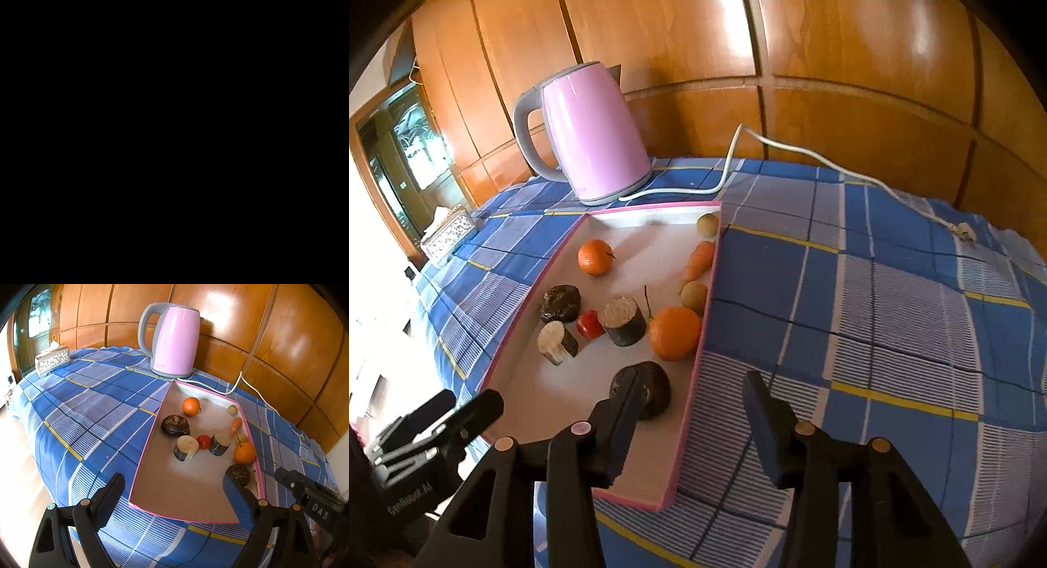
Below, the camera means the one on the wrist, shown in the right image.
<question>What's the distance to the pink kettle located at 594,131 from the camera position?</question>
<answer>Maybe 318 millimetres.</answer>
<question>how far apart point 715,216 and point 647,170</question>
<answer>Approximately 211 millimetres.</answer>
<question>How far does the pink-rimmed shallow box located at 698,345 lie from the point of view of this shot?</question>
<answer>176 millimetres or so.</answer>
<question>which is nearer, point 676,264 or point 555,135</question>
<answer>Point 676,264, I think.</answer>
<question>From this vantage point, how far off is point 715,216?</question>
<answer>282 millimetres or so.</answer>
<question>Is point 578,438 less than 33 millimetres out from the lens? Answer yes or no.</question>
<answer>No.</answer>
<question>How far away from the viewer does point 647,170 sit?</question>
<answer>That's 412 millimetres.</answer>
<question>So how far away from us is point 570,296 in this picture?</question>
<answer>It's 241 millimetres away.</answer>
